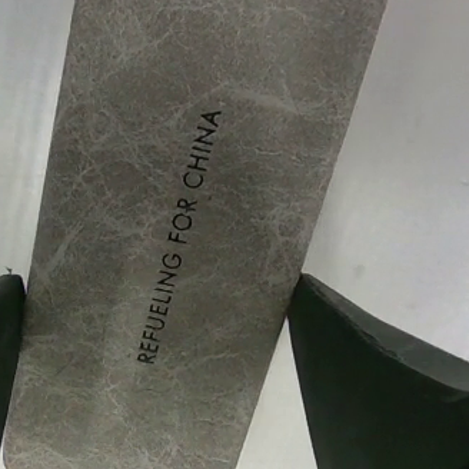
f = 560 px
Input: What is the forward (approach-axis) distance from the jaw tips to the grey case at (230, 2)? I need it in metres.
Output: 0.031
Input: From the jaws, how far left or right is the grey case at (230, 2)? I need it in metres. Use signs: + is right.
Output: 0.017
